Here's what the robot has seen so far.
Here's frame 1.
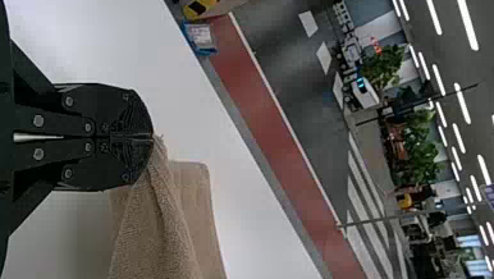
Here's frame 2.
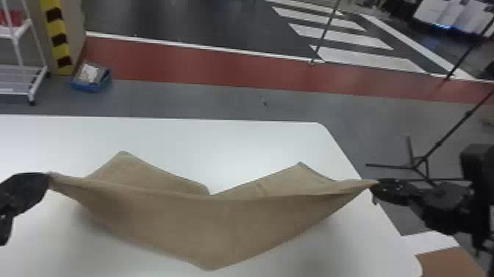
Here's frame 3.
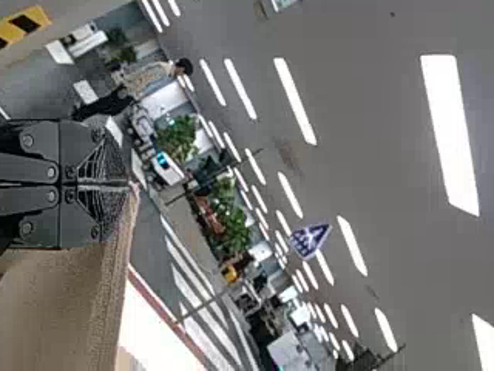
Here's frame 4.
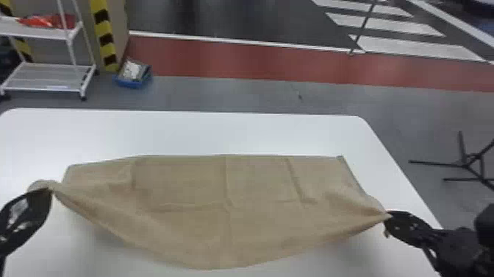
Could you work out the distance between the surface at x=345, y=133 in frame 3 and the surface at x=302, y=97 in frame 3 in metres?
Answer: About 0.81 m, straight-line.
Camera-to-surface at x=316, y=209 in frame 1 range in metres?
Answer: Maybe 3.09 m.
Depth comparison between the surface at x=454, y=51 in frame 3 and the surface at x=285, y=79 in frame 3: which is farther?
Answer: The farther one is the surface at x=285, y=79 in frame 3.
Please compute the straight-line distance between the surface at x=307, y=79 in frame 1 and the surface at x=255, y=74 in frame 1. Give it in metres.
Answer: Straight line: 2.12 m.
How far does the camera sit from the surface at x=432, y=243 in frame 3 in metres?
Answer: Looks like 3.34 m.
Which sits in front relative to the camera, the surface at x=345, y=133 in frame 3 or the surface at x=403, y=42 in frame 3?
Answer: The surface at x=403, y=42 in frame 3 is closer to the camera.
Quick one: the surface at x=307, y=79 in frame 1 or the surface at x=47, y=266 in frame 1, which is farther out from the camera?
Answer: The surface at x=307, y=79 in frame 1 is farther.
